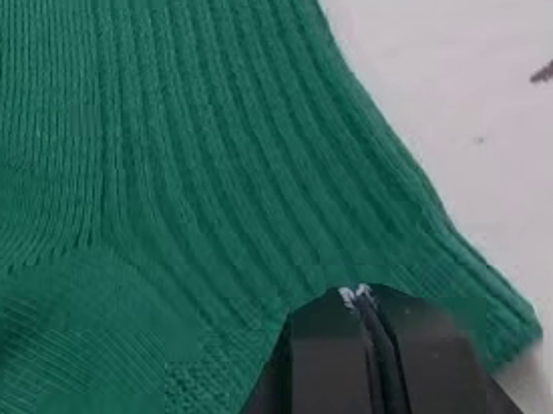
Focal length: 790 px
From the camera, how far is the point at (529, 21) (meters)? Round it.
0.14 metres
I'd like the distance from the camera to the point at (407, 135). Report lengths in meters. Round it.
0.13 metres
Distance of the point at (190, 376) relative to the point at (529, 21) (meters)? Round it.
0.09 metres
Depth of the point at (435, 262) from the viewer (meters)? Round it.
0.11 metres
Measure the straight-line distance from the point at (332, 183) to the point at (435, 262). Report lengths in meters. Round it.
0.02 metres
How far off is the point at (206, 3) from whoever took this picture (meters)? Round it.
0.14 metres
